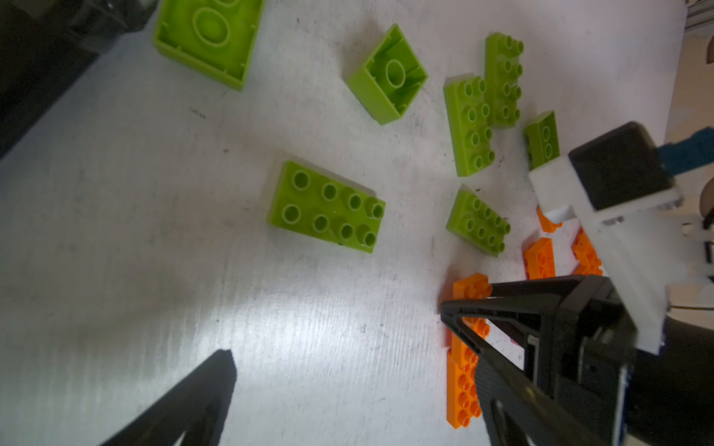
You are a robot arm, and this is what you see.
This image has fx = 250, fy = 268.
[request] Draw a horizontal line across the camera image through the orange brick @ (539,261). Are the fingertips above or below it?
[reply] In the camera image, the fingertips are below the orange brick @ (539,261).
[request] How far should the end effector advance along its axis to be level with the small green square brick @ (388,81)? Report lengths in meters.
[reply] Estimated 0.084 m.
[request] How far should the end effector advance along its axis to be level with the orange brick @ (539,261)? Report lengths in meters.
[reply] Estimated 0.144 m.
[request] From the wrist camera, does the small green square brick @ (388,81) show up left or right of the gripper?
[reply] Looks like right.
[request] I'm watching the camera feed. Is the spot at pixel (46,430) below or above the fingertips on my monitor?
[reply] The spot at pixel (46,430) appears below the fingertips in the frame.
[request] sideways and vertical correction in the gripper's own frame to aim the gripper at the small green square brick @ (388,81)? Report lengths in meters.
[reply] To center the small green square brick @ (388,81) on the tool axis, the gripper moves 0.017 m right and 0.091 m up.
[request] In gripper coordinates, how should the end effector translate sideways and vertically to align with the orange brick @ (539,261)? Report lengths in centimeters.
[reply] The sideways and vertical offset from the gripper's axis to the orange brick @ (539,261) is 18.5 cm right and 5.7 cm down.
